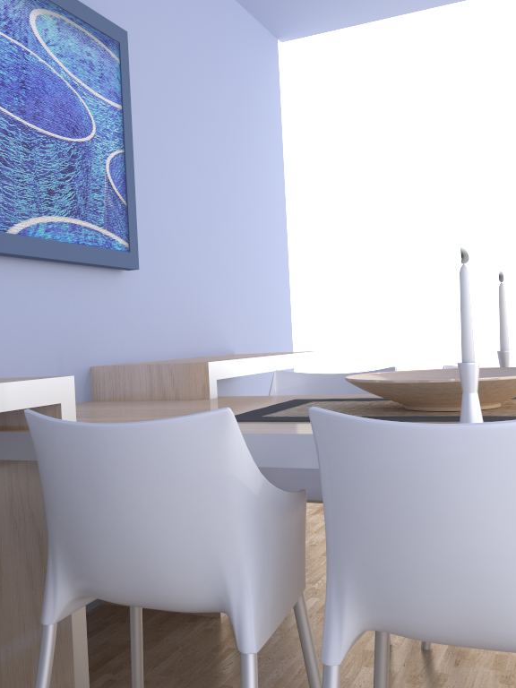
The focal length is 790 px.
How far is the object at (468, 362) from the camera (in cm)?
152.3
